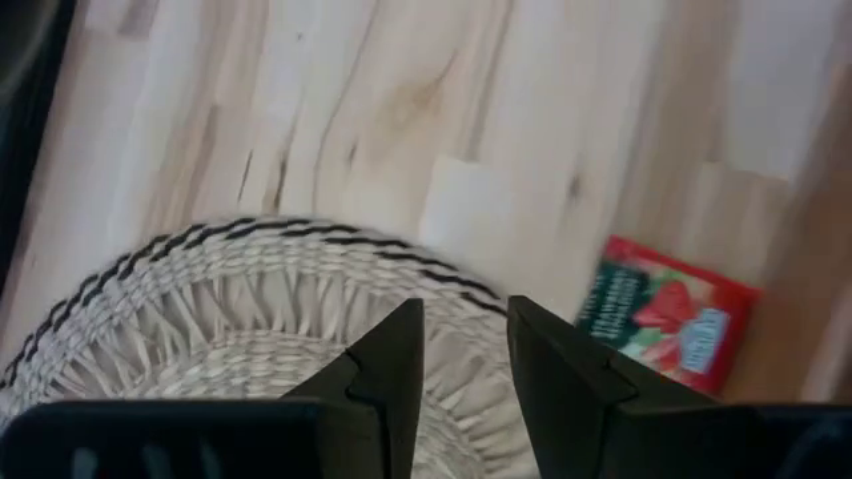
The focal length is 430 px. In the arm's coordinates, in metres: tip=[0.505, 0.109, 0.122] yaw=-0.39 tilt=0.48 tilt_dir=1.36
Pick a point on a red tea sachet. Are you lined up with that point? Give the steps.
Red tea sachet: at (668, 316)
Spot straight below the gripper: (470, 307)
Gap right in the image ≈ 0.096 m
Gap up in the image ≈ -0.004 m
Image right, in the arm's axes = (cos(yaw), sin(yaw)) = (cos(-0.39), sin(-0.39)) = (0.925, -0.380)
Image up, in the arm's axes = (-sin(yaw), cos(yaw)) = (0.380, 0.925)
Move = gap right × image right + gap up × image up = 0.096 × (0.925, -0.380) + (-0.004) × (0.380, 0.925) = (0.087, -0.040) m
Target = tip + move = (0.505, 0.109) + (0.087, -0.040) = (0.592, 0.069) m
Length of the move = √(0.087² + (-0.040)²) = 0.096 m
Lined up (within 0.02 m)? 0.096 ≥ 0.02, so no
